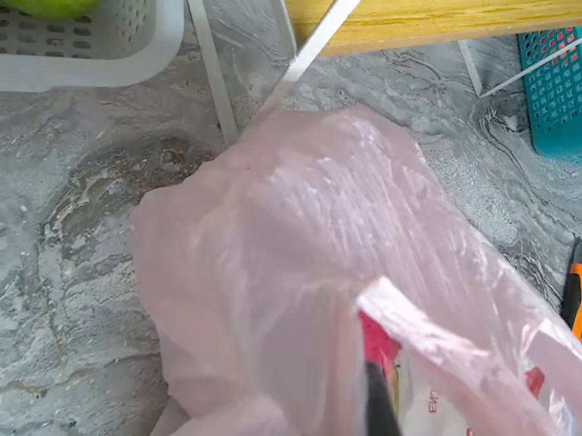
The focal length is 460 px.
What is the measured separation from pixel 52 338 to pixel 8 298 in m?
0.03

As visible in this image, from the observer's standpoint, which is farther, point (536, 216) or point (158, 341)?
point (536, 216)

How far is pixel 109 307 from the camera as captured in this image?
1.065ft

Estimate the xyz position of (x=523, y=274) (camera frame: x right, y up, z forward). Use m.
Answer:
(0.236, -0.053, 0.450)

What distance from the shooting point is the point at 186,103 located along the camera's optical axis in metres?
0.36

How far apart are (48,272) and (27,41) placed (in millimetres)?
146

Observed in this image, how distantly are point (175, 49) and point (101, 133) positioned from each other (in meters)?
0.11

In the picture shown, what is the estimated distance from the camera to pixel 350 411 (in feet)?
0.27

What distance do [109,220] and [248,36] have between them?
17.6cm

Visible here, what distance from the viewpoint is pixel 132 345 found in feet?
1.07

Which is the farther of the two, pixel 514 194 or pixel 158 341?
pixel 514 194

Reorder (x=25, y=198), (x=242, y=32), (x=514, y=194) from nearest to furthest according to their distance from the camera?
(x=25, y=198)
(x=242, y=32)
(x=514, y=194)

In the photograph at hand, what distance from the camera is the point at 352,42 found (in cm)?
22.5

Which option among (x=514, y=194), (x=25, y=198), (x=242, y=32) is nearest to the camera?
(x=25, y=198)

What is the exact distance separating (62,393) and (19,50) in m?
0.20

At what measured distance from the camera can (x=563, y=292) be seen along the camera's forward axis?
0.47 m

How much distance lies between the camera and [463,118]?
1.499 ft

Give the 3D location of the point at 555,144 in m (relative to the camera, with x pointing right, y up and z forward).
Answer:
(0.281, 0.072, 0.446)

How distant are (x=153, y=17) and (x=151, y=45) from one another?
2.1 centimetres

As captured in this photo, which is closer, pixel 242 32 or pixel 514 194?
pixel 242 32

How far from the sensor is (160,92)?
0.35 m

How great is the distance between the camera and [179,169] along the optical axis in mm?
351

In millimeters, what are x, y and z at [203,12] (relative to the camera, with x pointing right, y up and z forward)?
(-72, 161, 373)
